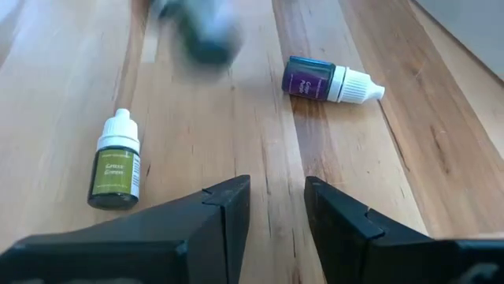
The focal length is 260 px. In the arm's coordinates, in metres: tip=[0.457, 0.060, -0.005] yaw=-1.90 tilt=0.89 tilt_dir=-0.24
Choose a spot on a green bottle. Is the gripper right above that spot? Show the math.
Green bottle: pixel (116, 167)
Where the gripper would land: (281, 192)
Offset right in the picture ≈ -0.070 m
Offset up in the picture ≈ 0.008 m
Picture right, in the arm's axes = (cos(yaw), sin(yaw)) = (cos(-1.90), sin(-1.90)) = (-0.323, -0.946)
Picture up, in the arm's axes = (-sin(yaw), cos(yaw)) = (0.946, -0.323)
Move = offset right × picture right + offset up × picture up = -0.070 × (-0.323, -0.946) + 0.008 × (0.946, -0.323) = (0.030, 0.064) m
New position = tip + move = (0.457, 0.060) + (0.030, 0.064) = (0.487, 0.124) m
Distance to move = √(0.030² + 0.064²) = 0.071 m
Lined up (within 0.02 m)? 0.071 ≥ 0.02, so no
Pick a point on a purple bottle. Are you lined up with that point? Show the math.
Purple bottle: pixel (323, 80)
Where the gripper would land: (281, 192)
Offset right in the picture ≈ 0.023 m
Offset up in the picture ≈ 0.051 m
Picture right, in the arm's axes = (cos(yaw), sin(yaw)) = (cos(-1.90), sin(-1.90)) = (-0.323, -0.946)
Picture up, in the arm's axes = (-sin(yaw), cos(yaw)) = (0.946, -0.323)
Move = offset right × picture right + offset up × picture up = 0.023 × (-0.323, -0.946) + 0.051 × (0.946, -0.323) = (0.041, -0.038) m
New position = tip + move = (0.457, 0.060) + (0.041, -0.038) = (0.498, 0.022) m
Distance to move = √(0.041² + (-0.038)²) = 0.056 m
Lined up (within 0.02 m)? 0.056 ≥ 0.02, so no
